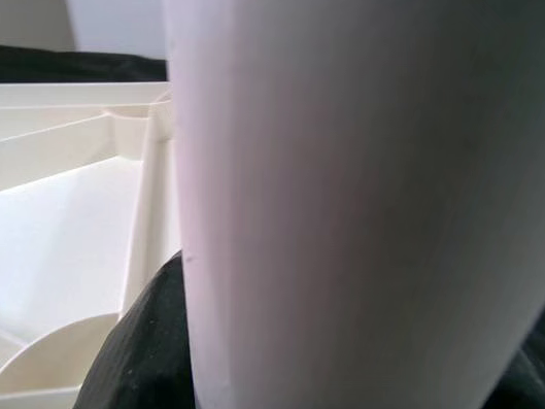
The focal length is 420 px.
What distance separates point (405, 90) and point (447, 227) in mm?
17

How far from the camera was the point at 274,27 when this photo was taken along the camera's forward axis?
0.044 meters

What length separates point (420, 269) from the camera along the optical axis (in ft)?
0.169

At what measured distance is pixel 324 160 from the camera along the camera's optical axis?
46mm

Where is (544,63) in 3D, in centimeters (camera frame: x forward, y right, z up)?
(4.2, 2.7, 1.4)

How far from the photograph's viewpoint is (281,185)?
0.049m

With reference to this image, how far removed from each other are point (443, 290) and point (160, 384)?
1.58 inches

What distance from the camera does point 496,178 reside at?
47 mm

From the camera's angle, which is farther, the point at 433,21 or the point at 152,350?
the point at 152,350

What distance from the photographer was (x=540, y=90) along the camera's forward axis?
0.140 feet

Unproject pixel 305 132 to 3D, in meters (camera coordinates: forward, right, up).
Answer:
(0.046, 0.004, 0.008)

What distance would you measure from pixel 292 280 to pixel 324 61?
27 millimetres

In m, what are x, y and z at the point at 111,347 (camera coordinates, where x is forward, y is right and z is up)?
(0.063, -0.024, -0.022)

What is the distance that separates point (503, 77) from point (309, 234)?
26 mm

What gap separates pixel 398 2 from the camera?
39 mm

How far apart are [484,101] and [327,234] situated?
2.2 centimetres

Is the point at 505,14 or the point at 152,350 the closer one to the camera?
the point at 505,14

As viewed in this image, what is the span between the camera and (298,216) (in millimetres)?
50

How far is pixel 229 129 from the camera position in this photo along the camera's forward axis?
0.166 ft

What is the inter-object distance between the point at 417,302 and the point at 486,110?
0.98 inches
